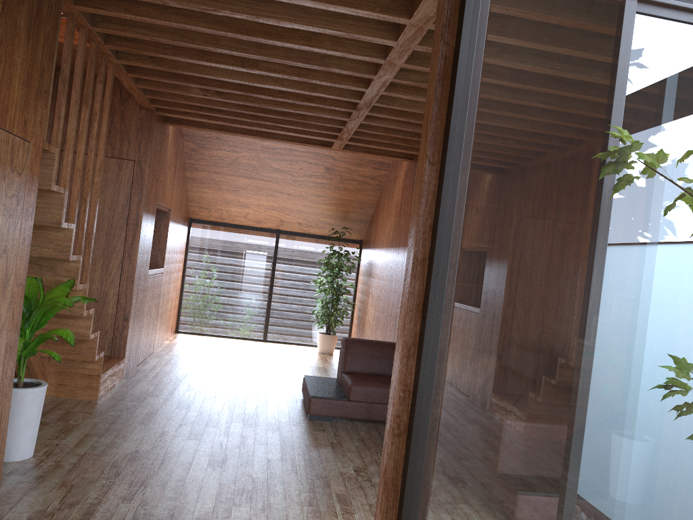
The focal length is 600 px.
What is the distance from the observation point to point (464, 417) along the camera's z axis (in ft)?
5.30

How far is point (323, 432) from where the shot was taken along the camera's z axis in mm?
4226

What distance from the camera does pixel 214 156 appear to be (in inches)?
275

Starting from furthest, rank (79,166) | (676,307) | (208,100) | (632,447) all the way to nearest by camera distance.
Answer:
(208,100)
(79,166)
(632,447)
(676,307)

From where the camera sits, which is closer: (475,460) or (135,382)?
(475,460)

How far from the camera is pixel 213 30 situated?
3.05m

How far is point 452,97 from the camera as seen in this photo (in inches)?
79.3

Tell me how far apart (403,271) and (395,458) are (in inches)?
147

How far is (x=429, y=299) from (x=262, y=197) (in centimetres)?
589

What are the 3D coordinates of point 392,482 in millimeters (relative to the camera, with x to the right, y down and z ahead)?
(123, 749, 2053)

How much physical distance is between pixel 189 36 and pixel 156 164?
2.34m

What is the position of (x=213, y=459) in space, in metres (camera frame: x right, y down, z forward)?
(-0.82, 1.12, 3.43)

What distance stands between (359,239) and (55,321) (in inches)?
196

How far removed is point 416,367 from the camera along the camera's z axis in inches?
80.5

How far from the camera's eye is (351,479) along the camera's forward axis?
3377mm

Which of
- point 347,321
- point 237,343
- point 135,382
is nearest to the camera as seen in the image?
point 135,382

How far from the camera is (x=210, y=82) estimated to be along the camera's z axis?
4.12m

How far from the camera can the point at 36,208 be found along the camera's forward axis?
312 cm

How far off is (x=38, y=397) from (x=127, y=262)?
7.04ft

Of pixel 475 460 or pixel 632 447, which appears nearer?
pixel 632 447

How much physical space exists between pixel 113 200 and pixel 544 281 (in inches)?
180

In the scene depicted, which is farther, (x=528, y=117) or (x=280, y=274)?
(x=280, y=274)

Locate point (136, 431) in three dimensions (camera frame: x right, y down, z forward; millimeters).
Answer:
(-1376, 1051, 3753)
